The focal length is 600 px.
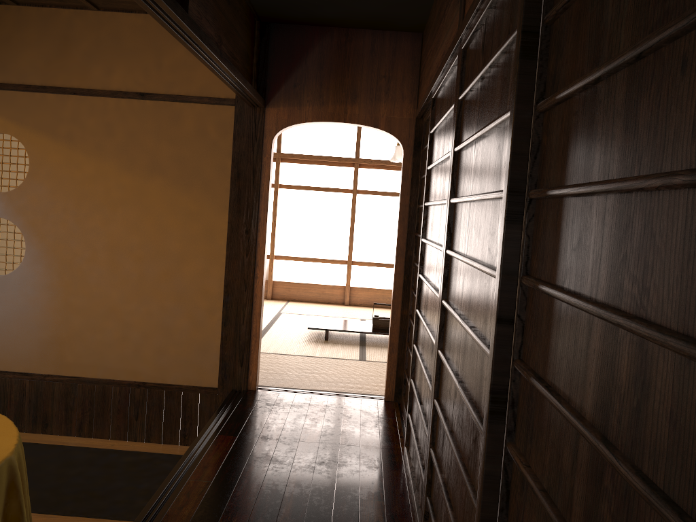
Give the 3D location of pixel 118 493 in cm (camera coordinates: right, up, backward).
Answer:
(-136, -148, -358)

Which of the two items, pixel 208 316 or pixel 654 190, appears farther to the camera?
pixel 208 316

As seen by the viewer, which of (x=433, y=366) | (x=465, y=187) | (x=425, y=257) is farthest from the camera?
(x=425, y=257)

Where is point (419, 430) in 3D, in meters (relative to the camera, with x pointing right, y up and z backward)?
(0.34, -0.89, -2.88)

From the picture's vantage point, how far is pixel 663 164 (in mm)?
781

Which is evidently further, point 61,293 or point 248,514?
point 61,293

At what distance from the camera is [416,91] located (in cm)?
417

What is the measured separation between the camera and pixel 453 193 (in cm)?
227

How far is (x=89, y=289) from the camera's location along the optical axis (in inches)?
169

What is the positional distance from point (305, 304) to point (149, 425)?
4.06 m

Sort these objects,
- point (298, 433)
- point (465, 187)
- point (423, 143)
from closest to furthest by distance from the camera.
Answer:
1. point (465, 187)
2. point (298, 433)
3. point (423, 143)

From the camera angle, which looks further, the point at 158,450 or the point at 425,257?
the point at 158,450

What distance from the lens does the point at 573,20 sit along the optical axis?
118 centimetres

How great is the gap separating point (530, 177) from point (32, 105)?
4.00 m

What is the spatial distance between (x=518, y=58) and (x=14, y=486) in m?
2.47

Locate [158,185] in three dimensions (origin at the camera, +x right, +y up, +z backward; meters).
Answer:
(-1.34, 0.41, -4.25)

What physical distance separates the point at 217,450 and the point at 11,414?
208 cm

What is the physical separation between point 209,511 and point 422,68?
116 inches

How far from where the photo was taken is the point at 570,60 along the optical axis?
1.18 meters

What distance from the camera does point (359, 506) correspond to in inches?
107

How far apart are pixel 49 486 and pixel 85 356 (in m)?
0.98

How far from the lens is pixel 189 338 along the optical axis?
4.30 meters

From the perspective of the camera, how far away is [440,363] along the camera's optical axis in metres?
2.31
